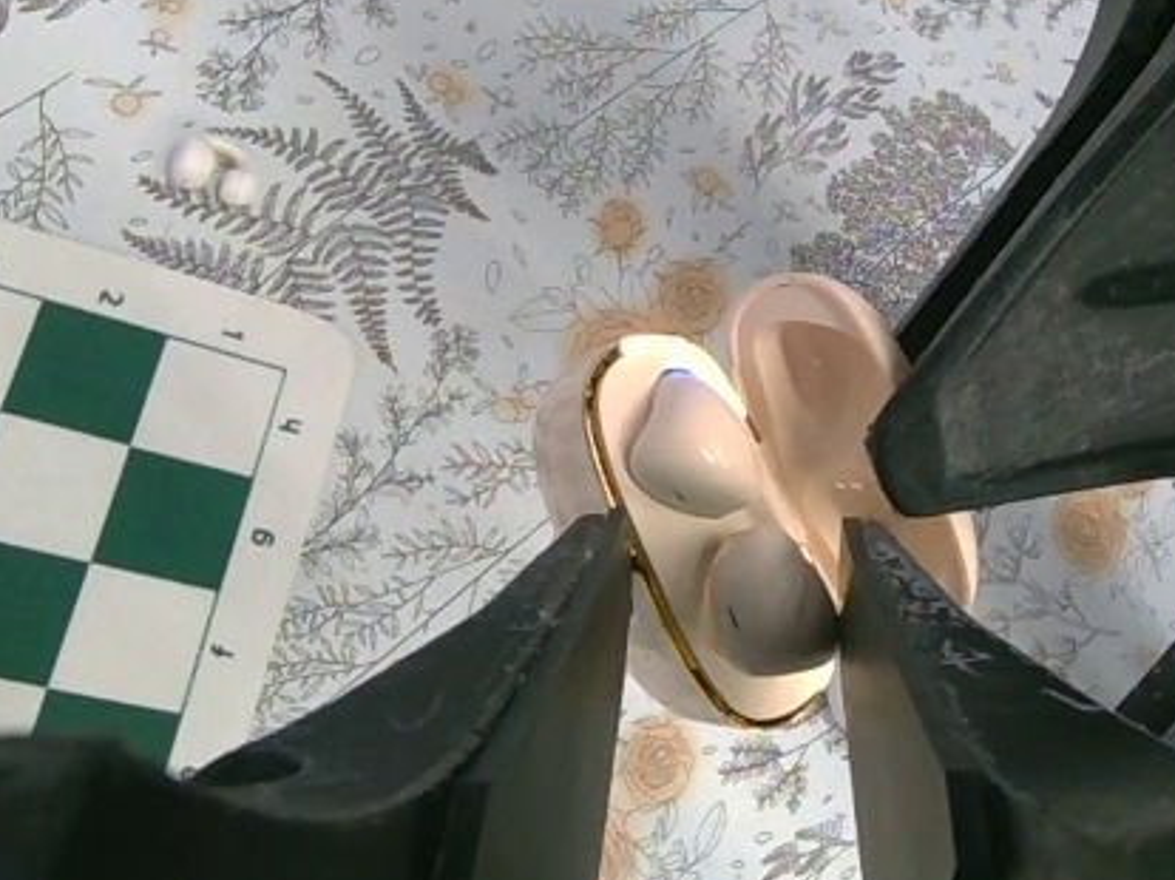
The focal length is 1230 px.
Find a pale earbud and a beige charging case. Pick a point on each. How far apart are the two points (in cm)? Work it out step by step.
Pale earbud: pixel (693, 449), depth ≈ 14.5 cm
Beige charging case: pixel (594, 407), depth ≈ 14.8 cm
Difference across the image ≈ 1.3 cm
Depth difference = 14.8 − 14.5 = 0.3 cm
Total distance = √(difference across the image² + depth difference²) = √(1.3² + 0.3²) = 1.3 cm
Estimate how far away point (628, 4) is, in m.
0.496
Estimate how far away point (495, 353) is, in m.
0.435
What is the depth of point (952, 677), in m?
0.093
